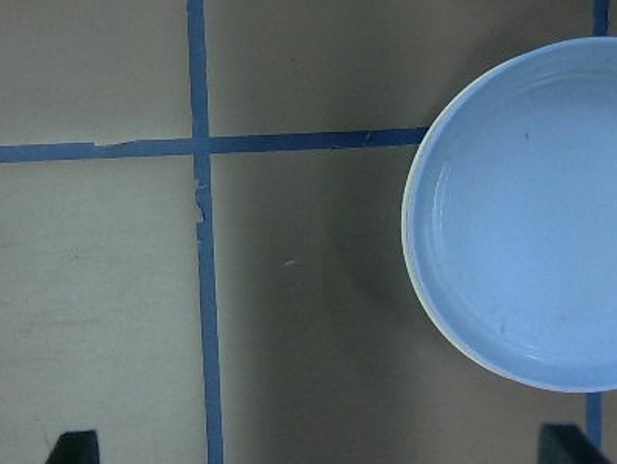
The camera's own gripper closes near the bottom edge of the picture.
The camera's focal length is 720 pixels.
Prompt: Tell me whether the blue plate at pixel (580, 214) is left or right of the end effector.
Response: Right

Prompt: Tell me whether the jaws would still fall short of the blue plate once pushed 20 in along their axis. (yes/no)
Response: No

